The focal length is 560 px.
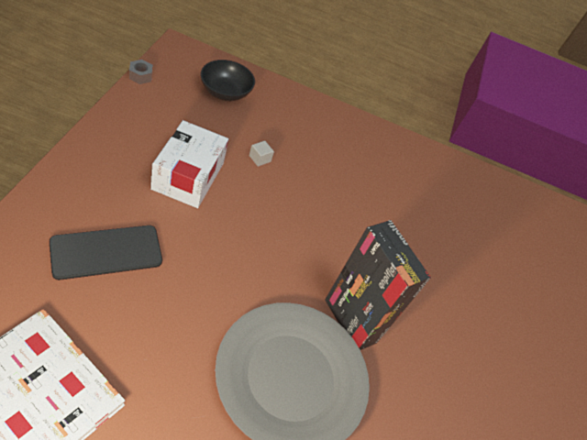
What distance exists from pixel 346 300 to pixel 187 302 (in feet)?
0.696

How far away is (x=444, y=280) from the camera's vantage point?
2.892 ft

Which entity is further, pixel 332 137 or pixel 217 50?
pixel 217 50

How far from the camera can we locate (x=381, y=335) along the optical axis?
75.8cm

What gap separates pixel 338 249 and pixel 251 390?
10.58 inches

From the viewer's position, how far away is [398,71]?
2.649m

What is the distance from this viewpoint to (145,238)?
2.571ft

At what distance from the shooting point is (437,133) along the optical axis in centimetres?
243.6

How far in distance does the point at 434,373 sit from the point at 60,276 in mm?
517

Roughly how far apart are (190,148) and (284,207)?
0.174m

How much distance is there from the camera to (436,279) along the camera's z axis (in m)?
0.878

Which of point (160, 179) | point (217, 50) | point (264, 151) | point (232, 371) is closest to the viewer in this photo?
point (232, 371)

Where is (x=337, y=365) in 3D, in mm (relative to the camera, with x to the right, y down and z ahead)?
(58, 191, 740)

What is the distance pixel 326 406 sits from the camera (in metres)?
0.705

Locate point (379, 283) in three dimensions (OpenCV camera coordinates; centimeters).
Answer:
(10.2, 7.6, 67.6)

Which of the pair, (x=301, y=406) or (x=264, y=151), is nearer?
(x=301, y=406)

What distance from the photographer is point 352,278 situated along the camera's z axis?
725mm
